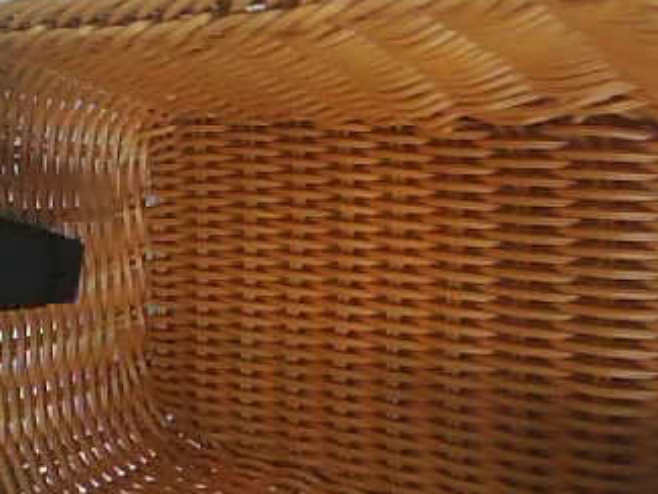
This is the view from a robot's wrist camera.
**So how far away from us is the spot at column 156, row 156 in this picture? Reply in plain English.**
Close to 38.7 cm.

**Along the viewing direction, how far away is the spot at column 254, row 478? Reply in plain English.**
Close to 36.3 cm.

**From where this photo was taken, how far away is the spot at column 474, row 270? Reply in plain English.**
It's roughly 30.8 cm from the lens.

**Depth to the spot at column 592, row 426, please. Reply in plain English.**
28.5 cm from the camera.

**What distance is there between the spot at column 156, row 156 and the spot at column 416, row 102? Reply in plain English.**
Close to 12.9 cm.

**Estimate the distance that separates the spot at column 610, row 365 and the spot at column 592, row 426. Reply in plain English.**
Estimated: 1.8 cm.

